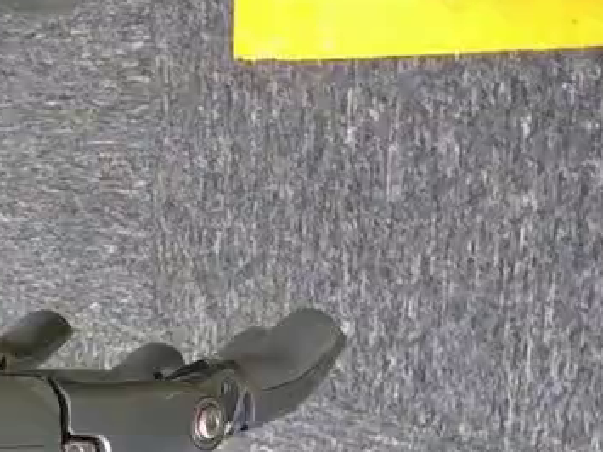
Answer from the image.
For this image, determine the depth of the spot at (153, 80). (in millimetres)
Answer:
About 711 millimetres
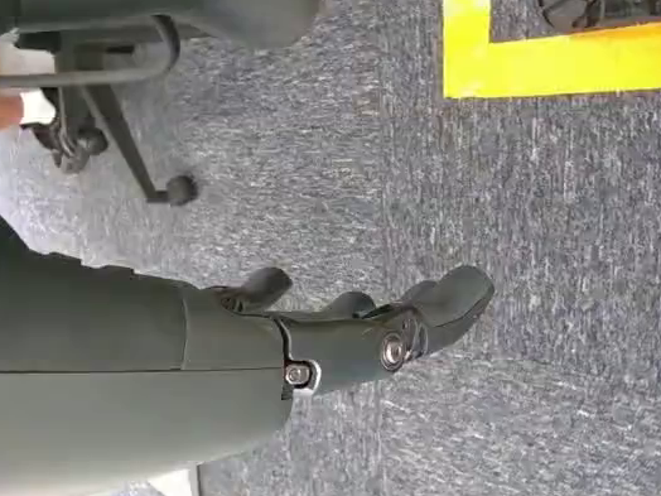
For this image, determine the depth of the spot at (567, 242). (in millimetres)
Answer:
About 568 millimetres
